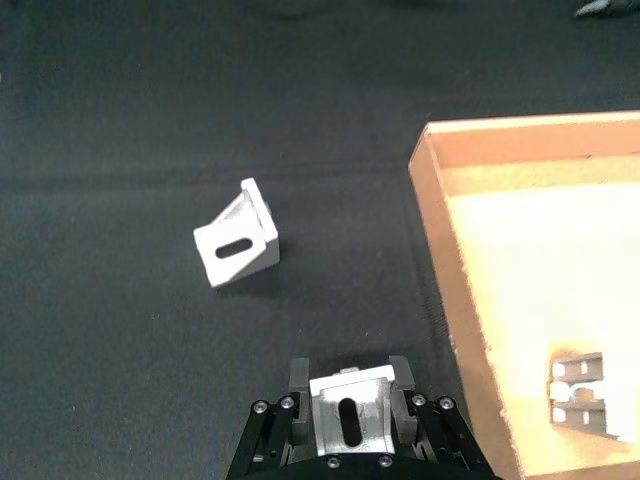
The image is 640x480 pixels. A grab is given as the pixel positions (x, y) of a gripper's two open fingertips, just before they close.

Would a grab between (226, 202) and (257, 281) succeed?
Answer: Yes

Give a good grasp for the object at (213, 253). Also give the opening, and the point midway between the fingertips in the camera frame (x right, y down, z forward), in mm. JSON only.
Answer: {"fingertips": [[206, 195], [281, 294]], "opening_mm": 73, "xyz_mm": [-42, 1, 217]}

